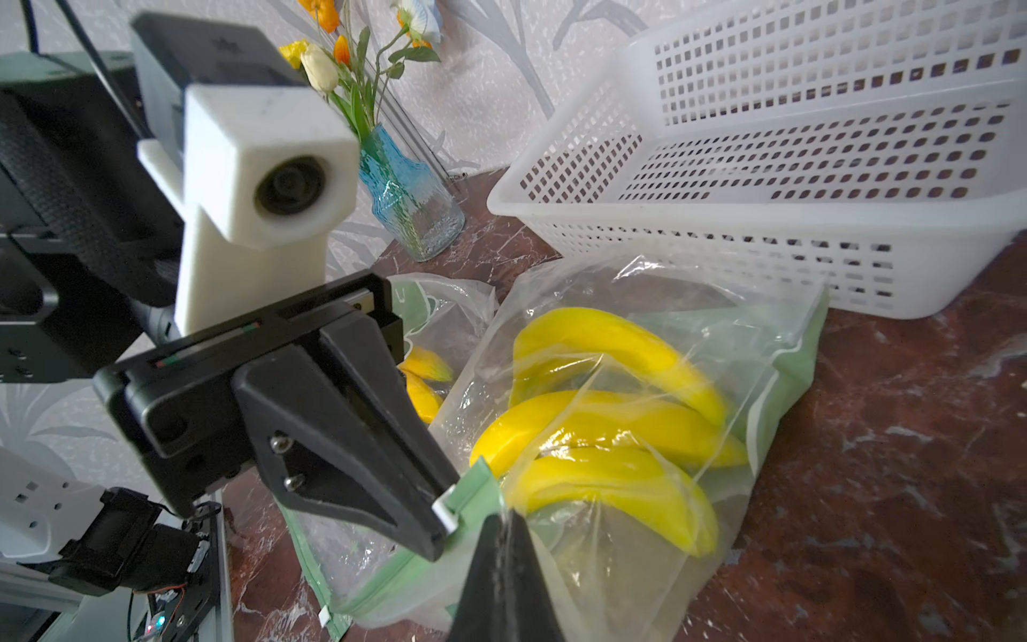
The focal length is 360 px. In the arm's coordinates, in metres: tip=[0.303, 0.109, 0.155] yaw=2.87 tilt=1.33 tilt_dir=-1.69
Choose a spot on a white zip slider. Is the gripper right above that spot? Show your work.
White zip slider: at (444, 512)
Spot straight below the gripper: (665, 632)
Gap right in the picture ≈ -0.022 m
Gap up in the picture ≈ 0.008 m
Picture right, in the arm's axes = (cos(yaw), sin(yaw)) = (cos(2.87), sin(2.87)) = (-0.963, 0.268)
Picture up, in the arm's axes = (-sin(yaw), cos(yaw)) = (-0.268, -0.963)
Move = gap right × picture right + gap up × picture up = -0.022 × (-0.963, 0.268) + 0.008 × (-0.268, -0.963) = (0.019, -0.014) m
Goal = tip + move = (0.303, 0.109) + (0.019, -0.014) = (0.322, 0.095) m
Distance to move = √(0.019² + (-0.014)²) = 0.024 m
Lined up (within 0.02 m)? 0.024 ≥ 0.02, so no
